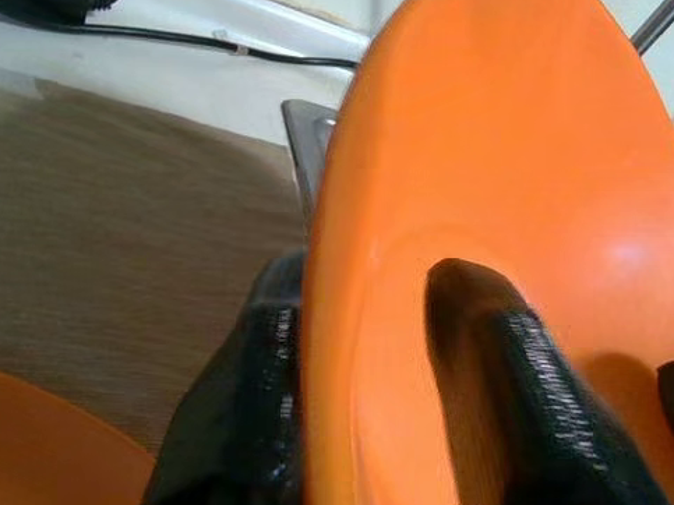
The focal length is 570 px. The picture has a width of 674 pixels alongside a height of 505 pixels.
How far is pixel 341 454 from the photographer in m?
0.061

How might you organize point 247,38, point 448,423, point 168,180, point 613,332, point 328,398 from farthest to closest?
point 247,38
point 168,180
point 613,332
point 448,423
point 328,398

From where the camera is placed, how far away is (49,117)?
0.276 m

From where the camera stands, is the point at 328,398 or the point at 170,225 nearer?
the point at 328,398

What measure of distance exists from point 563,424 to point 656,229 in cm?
15.9

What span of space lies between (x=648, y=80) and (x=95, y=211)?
22.1 cm

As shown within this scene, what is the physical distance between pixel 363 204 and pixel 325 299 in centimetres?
1.4

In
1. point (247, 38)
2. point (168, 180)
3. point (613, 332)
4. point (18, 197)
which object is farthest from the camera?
point (247, 38)

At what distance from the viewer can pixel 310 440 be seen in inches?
2.38

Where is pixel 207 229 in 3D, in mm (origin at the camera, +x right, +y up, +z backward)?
(-63, 11, -272)

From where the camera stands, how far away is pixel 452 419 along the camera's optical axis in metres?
0.082

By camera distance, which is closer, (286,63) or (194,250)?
(194,250)

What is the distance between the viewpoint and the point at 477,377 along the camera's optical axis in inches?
2.79

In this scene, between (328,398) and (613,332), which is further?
(613,332)

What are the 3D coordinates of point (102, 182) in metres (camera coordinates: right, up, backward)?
(-0.111, 0.033, -0.262)

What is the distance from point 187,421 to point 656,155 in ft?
0.602

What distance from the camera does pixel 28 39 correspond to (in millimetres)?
316

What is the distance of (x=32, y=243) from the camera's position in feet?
0.723

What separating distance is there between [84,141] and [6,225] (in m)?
0.071

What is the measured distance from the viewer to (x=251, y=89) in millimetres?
385

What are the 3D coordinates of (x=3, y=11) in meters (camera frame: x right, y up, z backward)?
(-0.192, 0.138, -0.314)

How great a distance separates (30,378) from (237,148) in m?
0.185

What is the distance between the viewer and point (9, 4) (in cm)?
31.4
